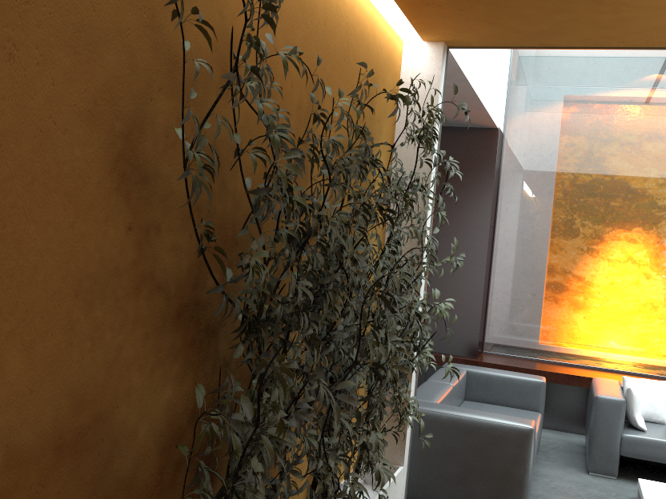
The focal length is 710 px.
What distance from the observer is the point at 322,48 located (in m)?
3.08

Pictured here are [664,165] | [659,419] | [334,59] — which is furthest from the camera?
[664,165]

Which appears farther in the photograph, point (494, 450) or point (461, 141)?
point (461, 141)

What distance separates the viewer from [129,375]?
1938 mm

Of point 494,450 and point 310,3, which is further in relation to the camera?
point 494,450

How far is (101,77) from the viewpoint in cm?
171

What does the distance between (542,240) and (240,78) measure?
240 inches

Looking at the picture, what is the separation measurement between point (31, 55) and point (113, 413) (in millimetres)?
931

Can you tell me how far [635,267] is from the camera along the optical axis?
7.32m

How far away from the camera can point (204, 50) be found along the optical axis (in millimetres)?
2146

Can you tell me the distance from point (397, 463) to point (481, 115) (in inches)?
141

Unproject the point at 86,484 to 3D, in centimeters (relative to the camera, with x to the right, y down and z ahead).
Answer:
(-63, 60, 180)

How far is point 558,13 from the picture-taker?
11.7 feet

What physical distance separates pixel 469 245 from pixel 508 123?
1.46 m

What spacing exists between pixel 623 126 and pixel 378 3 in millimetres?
3034

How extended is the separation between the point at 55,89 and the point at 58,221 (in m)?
0.29

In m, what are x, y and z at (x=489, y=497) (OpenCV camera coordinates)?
(1.02, 1.61, 4.62)

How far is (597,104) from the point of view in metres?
7.44

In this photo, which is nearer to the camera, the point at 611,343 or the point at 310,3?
the point at 310,3

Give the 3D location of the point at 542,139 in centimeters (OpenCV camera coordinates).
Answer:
(225, -118, 762)

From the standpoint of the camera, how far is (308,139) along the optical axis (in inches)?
88.0

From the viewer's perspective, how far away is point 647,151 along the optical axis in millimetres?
7285

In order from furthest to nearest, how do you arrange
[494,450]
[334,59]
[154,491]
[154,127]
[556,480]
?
[556,480] > [494,450] > [334,59] > [154,491] > [154,127]
